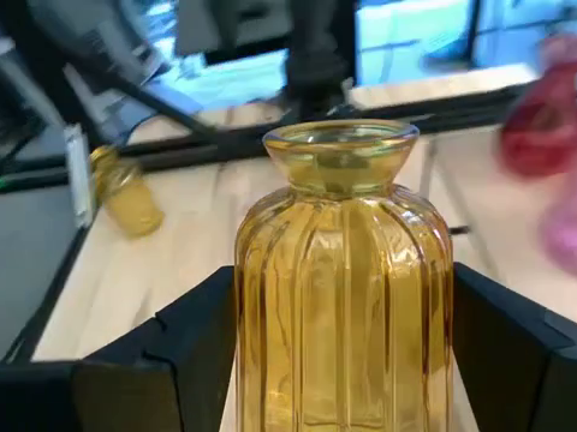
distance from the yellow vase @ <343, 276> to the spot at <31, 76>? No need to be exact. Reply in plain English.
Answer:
Taking depth into account, the yellow vase @ <343, 276> and the spot at <31, 76> are 61 centimeters apart.
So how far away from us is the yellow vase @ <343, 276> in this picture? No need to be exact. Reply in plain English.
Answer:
The estimated depth of the yellow vase @ <343, 276> from the camera is 8 centimeters.
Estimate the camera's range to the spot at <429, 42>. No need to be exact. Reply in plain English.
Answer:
The spot at <429, 42> sits 274 centimeters from the camera.
